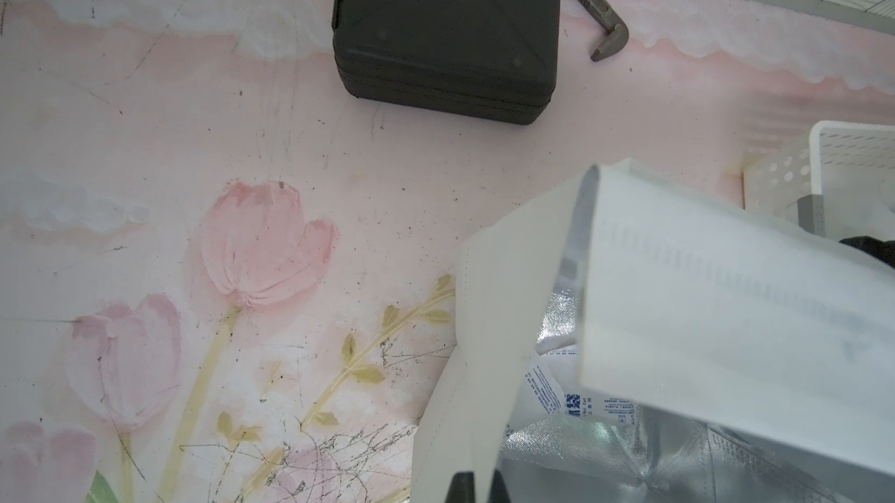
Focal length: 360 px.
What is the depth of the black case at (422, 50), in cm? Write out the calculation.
Real size ≈ 18.3 cm
Endpoints: (334, 50), (556, 50)
Apparent size = 556 - 334 = 222 px
Depth = focal length · real size / apparent size = 360 · 18.3 / 222 = 29.7 cm
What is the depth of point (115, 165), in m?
0.305
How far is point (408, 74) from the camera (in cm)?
29.8
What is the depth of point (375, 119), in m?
0.343
